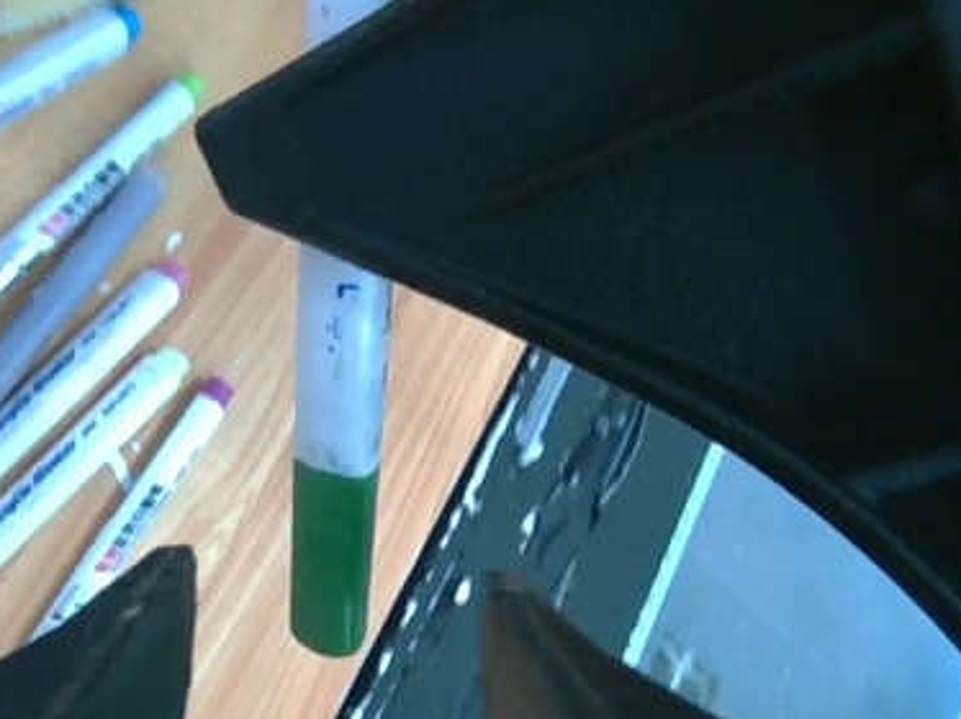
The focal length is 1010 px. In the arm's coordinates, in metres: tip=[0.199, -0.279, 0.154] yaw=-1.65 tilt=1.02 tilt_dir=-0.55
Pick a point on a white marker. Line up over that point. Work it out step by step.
White marker: pixel (91, 358)
Where the gripper would land: (331, 575)
Gap right in the picture ≈ 0.016 m (measured in the arm's xy plane; from this camera angle, the point appears left of the landing spot)
Gap up in the picture ≈ 0.040 m
Picture right, in the arm's axes = (cos(yaw), sin(yaw)) = (cos(-1.65), sin(-1.65)) = (-0.079, -0.997)
Picture up, in the arm's axes = (-sin(yaw), cos(yaw)) = (0.997, -0.079)
Move = gap right × picture right + gap up × picture up = 0.016 × (-0.079, -0.997) + 0.040 × (0.997, -0.079) = (0.039, -0.019) m
New position = tip + move = (0.199, -0.279) + (0.039, -0.019) = (0.238, -0.298) m
Distance to move = √(0.039² + (-0.019)²) = 0.043 m
Already lined up (within 0.02 m)? 0.043 ≥ 0.02, so no
